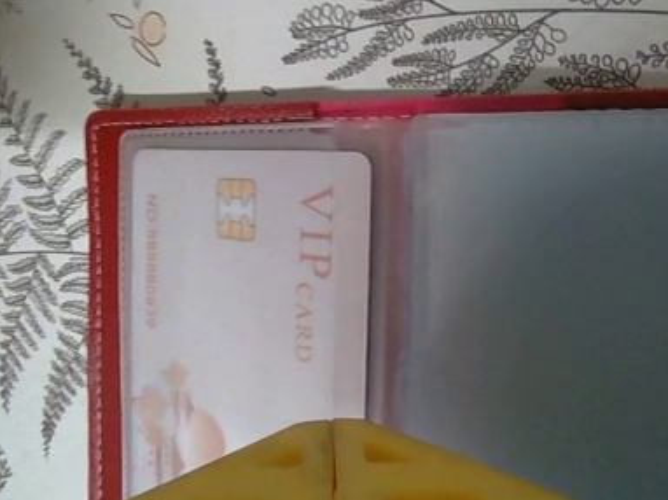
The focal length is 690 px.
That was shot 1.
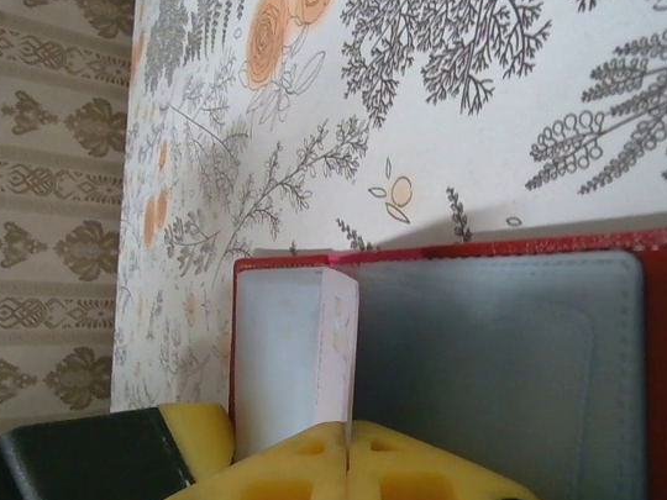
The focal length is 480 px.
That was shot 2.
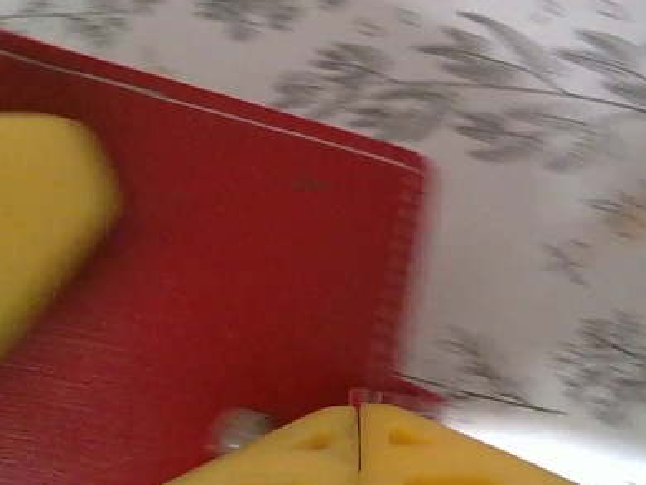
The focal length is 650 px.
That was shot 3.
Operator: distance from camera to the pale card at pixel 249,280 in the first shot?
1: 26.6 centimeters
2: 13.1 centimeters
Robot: 2
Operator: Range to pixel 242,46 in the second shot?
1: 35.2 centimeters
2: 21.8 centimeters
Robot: 2
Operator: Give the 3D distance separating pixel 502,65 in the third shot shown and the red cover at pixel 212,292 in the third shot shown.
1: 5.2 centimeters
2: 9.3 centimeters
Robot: 2
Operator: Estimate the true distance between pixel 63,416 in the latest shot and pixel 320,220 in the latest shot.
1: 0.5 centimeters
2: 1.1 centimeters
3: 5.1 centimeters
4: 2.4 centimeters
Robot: 3
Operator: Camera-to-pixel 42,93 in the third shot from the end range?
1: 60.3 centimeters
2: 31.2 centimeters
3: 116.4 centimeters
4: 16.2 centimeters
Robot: 4
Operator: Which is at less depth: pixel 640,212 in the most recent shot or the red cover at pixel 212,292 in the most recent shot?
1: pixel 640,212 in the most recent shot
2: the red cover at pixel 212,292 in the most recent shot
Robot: 2
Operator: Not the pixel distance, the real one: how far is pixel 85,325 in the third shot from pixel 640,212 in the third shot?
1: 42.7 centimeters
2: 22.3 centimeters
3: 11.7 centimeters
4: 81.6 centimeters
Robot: 3
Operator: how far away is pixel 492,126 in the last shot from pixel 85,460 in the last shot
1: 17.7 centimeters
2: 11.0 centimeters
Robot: 2
